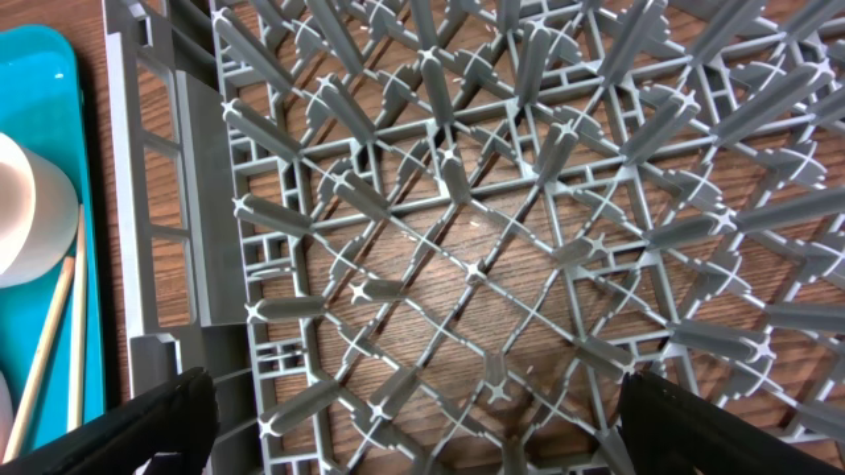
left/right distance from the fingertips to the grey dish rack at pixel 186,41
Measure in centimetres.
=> Best guess: 15.4 centimetres to the left.
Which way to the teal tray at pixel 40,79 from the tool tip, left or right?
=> Looks like left.
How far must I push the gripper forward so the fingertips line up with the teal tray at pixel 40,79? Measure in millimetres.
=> 302 millimetres from the fingertips.
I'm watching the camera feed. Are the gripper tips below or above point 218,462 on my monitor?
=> In the image, the gripper tips are above point 218,462.
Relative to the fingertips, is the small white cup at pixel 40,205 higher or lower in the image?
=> The small white cup at pixel 40,205 is higher in the image.
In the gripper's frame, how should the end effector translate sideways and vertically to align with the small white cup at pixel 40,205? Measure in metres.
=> It's 0.256 metres to the left and 0.029 metres down in the gripper's frame.
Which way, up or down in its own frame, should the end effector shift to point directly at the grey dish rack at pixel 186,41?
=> For pointing at the grey dish rack at pixel 186,41, the required vertical shift in the gripper's frame is up.
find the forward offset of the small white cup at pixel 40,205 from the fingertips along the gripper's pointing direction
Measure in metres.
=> I'd say 0.195 metres.
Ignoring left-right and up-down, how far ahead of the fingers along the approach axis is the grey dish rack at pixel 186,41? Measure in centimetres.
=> Roughly 23.5 centimetres.
